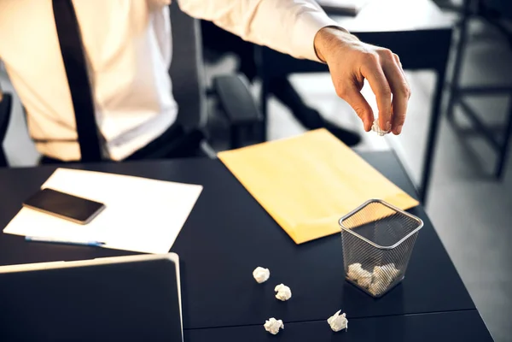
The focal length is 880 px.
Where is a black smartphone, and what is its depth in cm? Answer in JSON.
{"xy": [64, 205], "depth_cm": 158.4}
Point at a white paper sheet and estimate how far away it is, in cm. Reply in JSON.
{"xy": [121, 215], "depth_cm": 157.7}
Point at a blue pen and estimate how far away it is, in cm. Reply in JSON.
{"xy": [64, 241], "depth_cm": 149.5}
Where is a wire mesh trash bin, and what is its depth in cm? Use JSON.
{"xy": [377, 245], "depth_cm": 135.5}
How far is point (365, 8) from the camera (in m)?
2.086
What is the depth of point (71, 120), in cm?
192.3
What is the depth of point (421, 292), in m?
1.405
